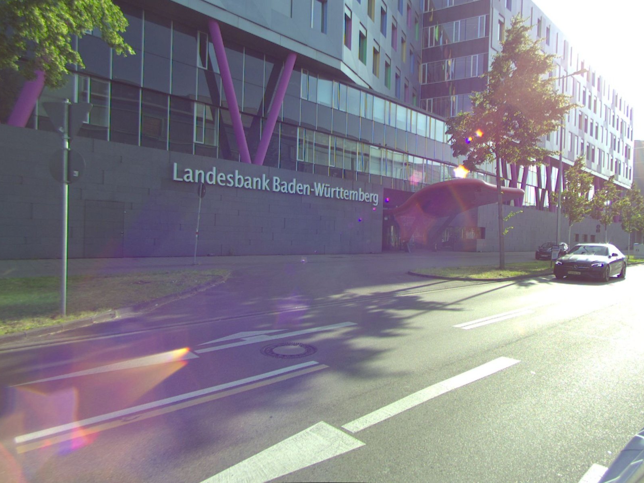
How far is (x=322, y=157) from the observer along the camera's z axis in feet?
105

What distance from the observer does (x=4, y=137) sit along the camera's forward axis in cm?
1502

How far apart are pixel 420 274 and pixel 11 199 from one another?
15810 mm

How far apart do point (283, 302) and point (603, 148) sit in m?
73.4

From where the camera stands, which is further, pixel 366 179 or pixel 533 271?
pixel 366 179

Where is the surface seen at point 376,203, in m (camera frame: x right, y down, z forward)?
(3.87, -2.63, 28.48)

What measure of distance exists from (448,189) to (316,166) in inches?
389

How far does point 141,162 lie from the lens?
18.2m

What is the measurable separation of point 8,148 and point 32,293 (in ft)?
30.2

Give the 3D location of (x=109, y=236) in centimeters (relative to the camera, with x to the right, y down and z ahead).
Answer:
(-921, -24, 1746)

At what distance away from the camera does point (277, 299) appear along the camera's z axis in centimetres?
918

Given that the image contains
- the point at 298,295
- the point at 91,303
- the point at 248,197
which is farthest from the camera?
the point at 248,197

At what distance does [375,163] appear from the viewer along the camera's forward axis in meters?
30.5

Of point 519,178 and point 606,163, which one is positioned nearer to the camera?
point 519,178

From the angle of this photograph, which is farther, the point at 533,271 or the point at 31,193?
the point at 533,271

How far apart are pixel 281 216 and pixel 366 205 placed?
725cm

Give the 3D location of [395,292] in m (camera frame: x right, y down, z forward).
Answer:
(2.02, 1.33, 11.00)

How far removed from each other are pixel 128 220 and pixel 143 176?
81.1 inches

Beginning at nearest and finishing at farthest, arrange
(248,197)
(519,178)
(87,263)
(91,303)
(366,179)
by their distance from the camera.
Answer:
1. (91,303)
2. (87,263)
3. (248,197)
4. (366,179)
5. (519,178)

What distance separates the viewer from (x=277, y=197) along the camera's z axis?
75.8 feet

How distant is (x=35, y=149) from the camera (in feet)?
51.3

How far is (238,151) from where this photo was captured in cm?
2184

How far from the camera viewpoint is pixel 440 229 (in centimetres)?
3516
